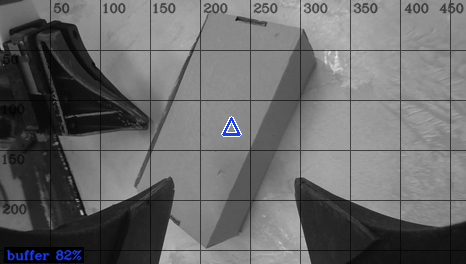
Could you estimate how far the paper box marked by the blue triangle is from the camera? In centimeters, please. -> 18.8 centimetres
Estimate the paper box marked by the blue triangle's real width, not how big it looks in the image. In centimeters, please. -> 10.8 centimetres
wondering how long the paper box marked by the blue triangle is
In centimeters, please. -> 17.9 centimetres
